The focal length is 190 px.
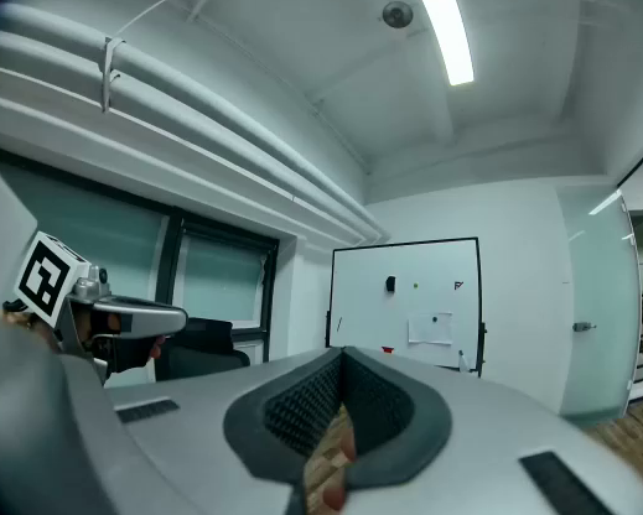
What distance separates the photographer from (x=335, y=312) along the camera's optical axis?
1.627 meters

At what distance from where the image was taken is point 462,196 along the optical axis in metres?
1.687

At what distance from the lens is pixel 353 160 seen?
2455 mm

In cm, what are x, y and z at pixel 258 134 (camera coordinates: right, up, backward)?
(-32.0, 59.7, -80.3)

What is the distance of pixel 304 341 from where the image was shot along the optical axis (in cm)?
165.1

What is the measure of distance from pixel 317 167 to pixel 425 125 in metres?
1.563

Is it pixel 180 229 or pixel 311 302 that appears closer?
pixel 180 229

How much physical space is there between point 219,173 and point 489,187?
2558 millimetres

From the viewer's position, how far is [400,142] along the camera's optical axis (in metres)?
2.246

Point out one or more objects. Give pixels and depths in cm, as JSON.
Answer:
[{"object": "paper", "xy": [430, 327], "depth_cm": 112.6}]

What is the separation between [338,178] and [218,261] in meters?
1.593

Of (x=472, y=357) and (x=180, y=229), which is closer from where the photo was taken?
(x=472, y=357)

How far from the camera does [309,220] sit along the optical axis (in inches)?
70.27

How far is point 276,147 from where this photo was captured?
0.890 meters

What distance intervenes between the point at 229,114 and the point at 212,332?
105.7 cm

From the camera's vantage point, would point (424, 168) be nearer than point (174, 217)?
No

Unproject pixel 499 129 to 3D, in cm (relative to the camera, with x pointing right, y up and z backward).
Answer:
(228.4, 169.1, -149.8)

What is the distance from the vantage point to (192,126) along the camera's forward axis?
0.707 m
